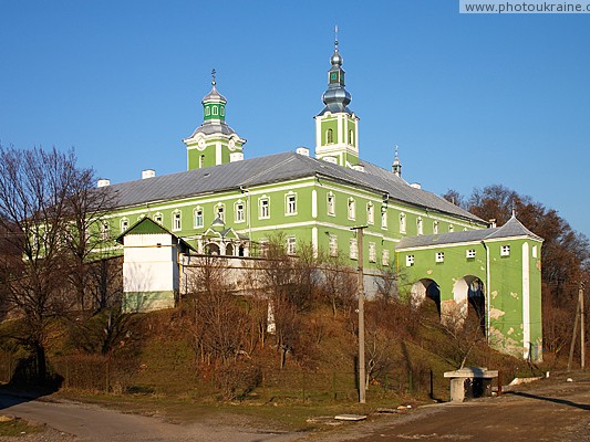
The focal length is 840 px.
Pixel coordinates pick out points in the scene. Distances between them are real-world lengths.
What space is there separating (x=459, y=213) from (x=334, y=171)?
1792cm

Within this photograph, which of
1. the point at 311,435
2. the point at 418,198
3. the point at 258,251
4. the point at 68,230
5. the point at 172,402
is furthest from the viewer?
the point at 418,198

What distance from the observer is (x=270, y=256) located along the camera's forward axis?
4533 cm

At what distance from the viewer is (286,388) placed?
3237cm

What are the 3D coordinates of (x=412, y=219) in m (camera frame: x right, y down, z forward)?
(8.98, -0.13, 64.64)

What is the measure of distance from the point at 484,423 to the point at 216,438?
6925 mm

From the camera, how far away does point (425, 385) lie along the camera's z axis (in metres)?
36.9

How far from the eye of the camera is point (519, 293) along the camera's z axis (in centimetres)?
5278

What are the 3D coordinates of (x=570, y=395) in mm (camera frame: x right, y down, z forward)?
(9697, 6134, 29771)

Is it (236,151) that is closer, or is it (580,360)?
(580,360)

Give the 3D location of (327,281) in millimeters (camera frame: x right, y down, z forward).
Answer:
(1829, 3439, 48111)

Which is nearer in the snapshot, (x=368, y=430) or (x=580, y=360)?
(x=368, y=430)

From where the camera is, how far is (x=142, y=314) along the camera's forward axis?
41.3m

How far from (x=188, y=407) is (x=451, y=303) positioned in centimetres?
3130

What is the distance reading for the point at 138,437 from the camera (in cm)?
2125

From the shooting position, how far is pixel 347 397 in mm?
30705

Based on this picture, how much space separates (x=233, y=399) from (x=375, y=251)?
99.9ft

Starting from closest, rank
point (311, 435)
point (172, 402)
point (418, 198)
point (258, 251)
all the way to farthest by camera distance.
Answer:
1. point (311, 435)
2. point (172, 402)
3. point (258, 251)
4. point (418, 198)

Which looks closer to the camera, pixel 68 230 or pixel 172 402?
pixel 172 402

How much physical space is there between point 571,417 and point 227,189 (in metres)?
38.3

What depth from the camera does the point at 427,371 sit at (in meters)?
38.4

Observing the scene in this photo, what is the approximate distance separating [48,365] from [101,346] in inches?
122

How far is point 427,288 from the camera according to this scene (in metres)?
60.2
